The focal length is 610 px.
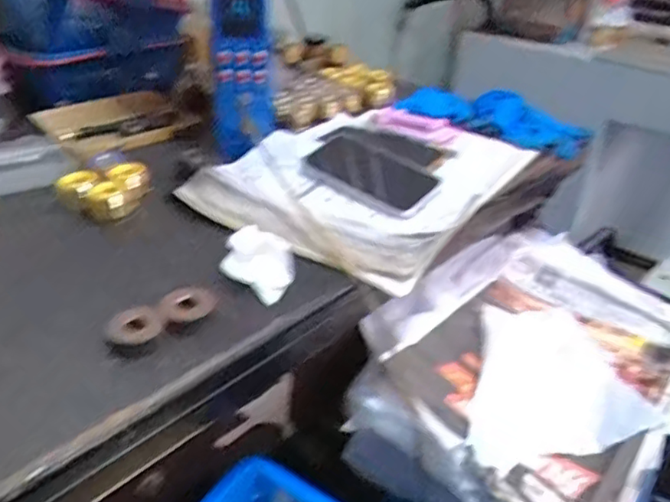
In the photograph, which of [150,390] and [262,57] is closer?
[150,390]

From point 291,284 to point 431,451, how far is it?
0.22m

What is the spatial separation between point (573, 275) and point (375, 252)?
15.24 inches

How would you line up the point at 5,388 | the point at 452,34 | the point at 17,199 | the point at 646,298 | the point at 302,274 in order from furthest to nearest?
the point at 452,34
the point at 646,298
the point at 17,199
the point at 302,274
the point at 5,388

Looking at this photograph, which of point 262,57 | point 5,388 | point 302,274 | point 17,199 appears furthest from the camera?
point 262,57

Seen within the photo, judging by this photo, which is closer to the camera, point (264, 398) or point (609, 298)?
point (264, 398)

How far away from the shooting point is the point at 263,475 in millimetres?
583

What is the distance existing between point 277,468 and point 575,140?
0.54 m

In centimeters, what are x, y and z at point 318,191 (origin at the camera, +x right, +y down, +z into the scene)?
(-1.7, -6.2, 63.2)

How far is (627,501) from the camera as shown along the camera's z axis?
0.56 m

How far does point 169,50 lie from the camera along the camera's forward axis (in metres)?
0.88

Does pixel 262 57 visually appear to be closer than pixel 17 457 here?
No

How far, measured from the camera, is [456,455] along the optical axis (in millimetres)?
559

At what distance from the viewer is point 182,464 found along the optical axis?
59.1 cm

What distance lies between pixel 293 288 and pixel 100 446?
0.626ft

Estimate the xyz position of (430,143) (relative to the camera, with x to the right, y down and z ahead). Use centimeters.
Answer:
(11.4, -12.8, 72.6)

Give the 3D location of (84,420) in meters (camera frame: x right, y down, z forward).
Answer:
(-0.158, 0.107, 0.386)

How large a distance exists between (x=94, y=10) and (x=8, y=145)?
205mm

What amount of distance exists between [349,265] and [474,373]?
0.22 m

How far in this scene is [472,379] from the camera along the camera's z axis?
65.3 centimetres

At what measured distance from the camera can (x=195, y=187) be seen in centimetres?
60.8

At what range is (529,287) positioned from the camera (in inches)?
31.68

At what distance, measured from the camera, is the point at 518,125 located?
81.3 centimetres
